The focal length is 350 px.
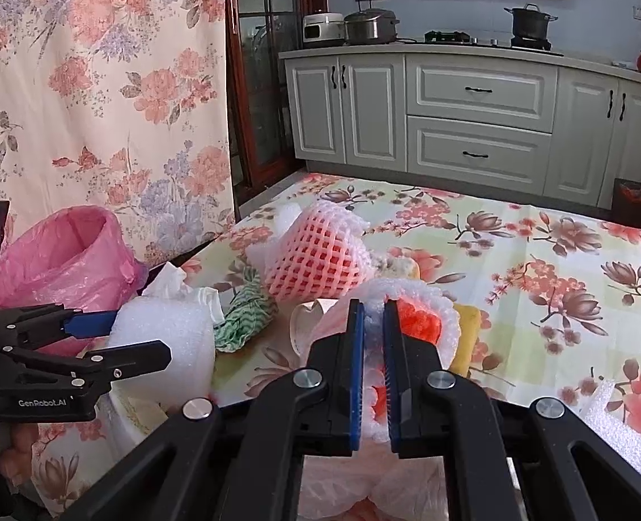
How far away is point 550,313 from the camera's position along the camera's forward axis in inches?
10.66

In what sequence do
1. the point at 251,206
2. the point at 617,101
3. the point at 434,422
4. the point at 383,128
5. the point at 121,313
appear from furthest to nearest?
the point at 251,206 > the point at 383,128 > the point at 617,101 > the point at 121,313 > the point at 434,422

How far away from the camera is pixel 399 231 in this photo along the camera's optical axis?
42.0cm

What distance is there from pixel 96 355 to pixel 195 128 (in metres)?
0.66

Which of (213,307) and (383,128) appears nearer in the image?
(213,307)

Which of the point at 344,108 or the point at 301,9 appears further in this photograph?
the point at 301,9

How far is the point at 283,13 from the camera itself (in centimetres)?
191.6

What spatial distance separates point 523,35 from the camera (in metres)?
1.23

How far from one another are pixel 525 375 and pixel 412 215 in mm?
270

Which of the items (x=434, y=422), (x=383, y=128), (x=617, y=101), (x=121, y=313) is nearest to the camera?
(x=434, y=422)

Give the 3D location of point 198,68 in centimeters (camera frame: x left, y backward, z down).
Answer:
(28.2, -64.9, -40.7)

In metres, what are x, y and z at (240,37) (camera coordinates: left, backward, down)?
(0.514, -1.706, -1.271)

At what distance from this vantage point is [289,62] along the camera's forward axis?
1.80 meters

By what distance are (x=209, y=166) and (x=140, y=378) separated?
0.65 metres

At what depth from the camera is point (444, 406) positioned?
0.07m

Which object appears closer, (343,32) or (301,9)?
(343,32)

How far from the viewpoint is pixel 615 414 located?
0.17 metres

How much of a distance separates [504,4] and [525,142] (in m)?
0.90

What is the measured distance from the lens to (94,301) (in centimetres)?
33.2

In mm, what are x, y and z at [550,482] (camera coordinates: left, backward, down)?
(-41, -46, 45)

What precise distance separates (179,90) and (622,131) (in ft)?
5.49

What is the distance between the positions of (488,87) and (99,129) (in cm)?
150.8

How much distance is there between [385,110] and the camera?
1665 mm
